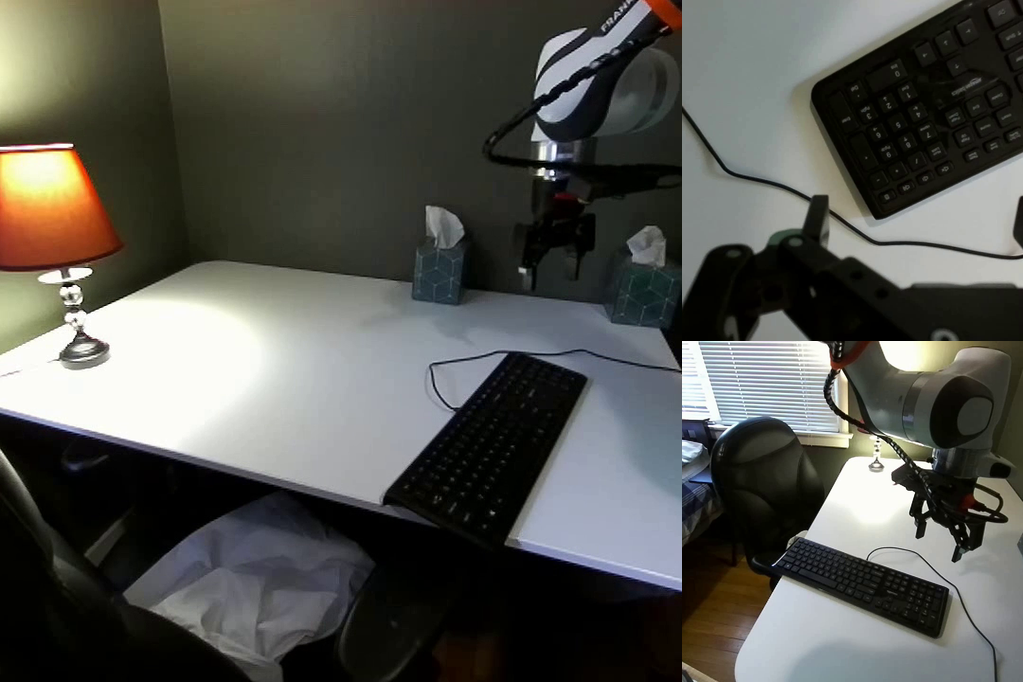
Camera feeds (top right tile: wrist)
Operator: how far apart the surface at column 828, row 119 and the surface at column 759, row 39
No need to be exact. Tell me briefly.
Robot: My estimate is 93 mm.
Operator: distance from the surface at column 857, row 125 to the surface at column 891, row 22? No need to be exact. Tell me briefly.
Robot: I get 93 mm.
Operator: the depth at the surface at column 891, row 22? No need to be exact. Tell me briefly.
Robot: It's about 299 mm away.
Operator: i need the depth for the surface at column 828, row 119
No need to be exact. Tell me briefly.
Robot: The depth is 308 mm.
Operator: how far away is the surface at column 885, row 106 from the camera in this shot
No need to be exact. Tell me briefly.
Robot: Somewhere near 299 mm.
